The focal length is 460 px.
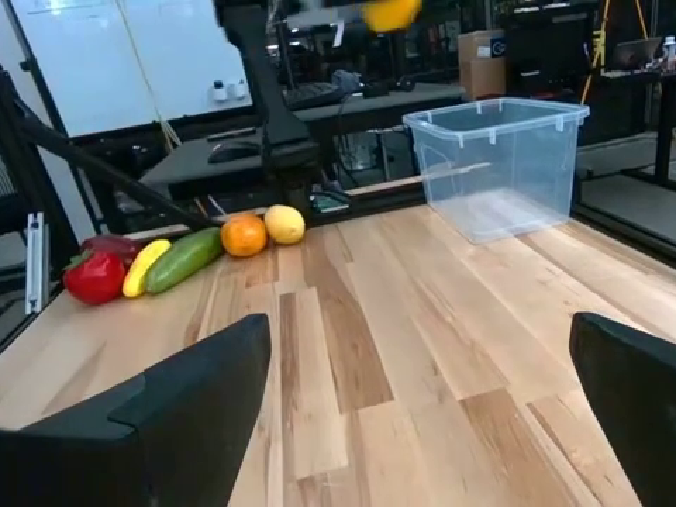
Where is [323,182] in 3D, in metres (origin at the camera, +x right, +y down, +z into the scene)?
(-0.026, -0.137, 0.891)

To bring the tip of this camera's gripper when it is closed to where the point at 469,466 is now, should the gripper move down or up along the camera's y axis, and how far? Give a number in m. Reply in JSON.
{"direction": "down", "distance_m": 0.116}

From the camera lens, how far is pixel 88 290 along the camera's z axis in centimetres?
61.4

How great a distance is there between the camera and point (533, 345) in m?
0.37

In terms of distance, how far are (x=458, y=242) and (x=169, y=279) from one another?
0.39 meters

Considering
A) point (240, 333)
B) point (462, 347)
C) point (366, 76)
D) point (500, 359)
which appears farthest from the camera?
point (366, 76)

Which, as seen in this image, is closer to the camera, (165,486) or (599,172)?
(165,486)

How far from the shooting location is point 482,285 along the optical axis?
48.6cm

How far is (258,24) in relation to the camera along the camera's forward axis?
76.5 centimetres

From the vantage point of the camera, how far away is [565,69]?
7.642 feet

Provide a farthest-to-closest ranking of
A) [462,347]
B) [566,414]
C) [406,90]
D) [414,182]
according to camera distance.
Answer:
[406,90], [414,182], [462,347], [566,414]

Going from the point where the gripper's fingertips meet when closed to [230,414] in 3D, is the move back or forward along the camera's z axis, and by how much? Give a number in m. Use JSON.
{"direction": "back", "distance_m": 0.020}

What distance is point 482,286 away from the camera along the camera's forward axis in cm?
48.3

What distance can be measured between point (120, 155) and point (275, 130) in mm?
2728

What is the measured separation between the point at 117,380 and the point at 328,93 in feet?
2.85

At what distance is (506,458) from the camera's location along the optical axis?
0.918 feet

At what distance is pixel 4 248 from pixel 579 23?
3.62 m

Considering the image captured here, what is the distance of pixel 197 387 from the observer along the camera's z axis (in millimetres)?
75

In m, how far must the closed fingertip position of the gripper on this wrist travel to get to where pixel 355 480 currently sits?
0.22

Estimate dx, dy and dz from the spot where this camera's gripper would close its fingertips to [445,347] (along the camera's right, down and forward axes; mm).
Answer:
(74, 65, 292)

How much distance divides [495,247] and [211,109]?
289.0 centimetres

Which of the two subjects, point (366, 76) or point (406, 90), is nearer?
point (406, 90)

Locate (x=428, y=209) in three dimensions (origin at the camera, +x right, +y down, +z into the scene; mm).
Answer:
(152, -73, 747)

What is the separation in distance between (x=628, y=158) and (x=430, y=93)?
3.15m

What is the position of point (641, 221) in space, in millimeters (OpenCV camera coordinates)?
(1755, -184, 2463)

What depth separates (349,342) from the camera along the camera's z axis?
43.4 centimetres
